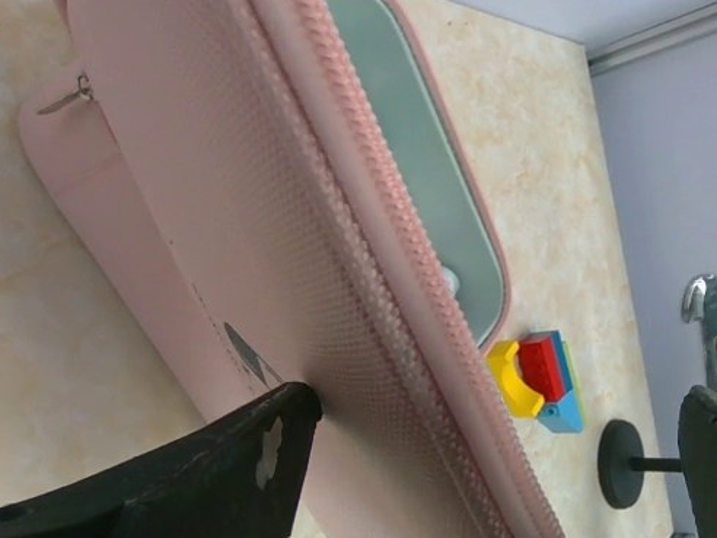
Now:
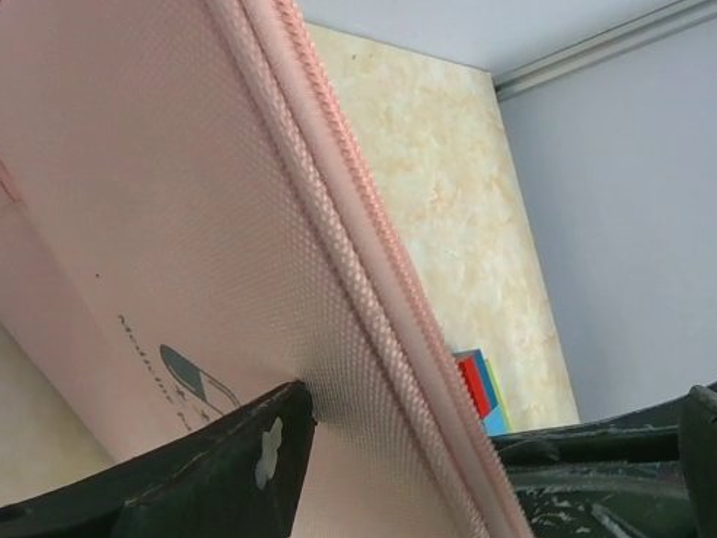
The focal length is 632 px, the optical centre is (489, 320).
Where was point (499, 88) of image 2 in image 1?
[592, 62]
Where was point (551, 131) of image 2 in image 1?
[644, 110]
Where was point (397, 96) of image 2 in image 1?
[490, 66]
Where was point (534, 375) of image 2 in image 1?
[609, 361]
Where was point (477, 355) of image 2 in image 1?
[555, 336]
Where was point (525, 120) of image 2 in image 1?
[617, 96]
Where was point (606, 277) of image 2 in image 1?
[692, 265]
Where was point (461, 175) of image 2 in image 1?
[549, 151]
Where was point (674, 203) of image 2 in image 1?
out of view
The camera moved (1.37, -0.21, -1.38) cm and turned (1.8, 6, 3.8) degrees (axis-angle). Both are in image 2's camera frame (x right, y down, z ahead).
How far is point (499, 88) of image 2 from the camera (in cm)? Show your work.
Match in image 1: (592, 62)
Lens distortion: small
Corrected for the turn = (592, 62) rotated by (-1.8, -6, -3.8) degrees = (508, 83)
Parallax in x = 508 - 499 = 9 px, too small to triangulate
Estimated depth ≈ 93.0 cm
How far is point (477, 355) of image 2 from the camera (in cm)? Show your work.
Match in image 1: (555, 336)
Lens distortion: small
Corrected for the turn = (555, 336) rotated by (-1.8, -6, -3.8) degrees = (490, 354)
Parallax in x = 490 - 477 = 13 px
Pixels from centre = 490 - 489 = 1 px
Depth = (focal length * move right - pixels from centre * move ahead) / parallax = (632 * 1.37 - 1 * (-1.38)) / 13 = (865.84 - (-1.38)) / 13 = 867.22 / 13 = 66.7 cm
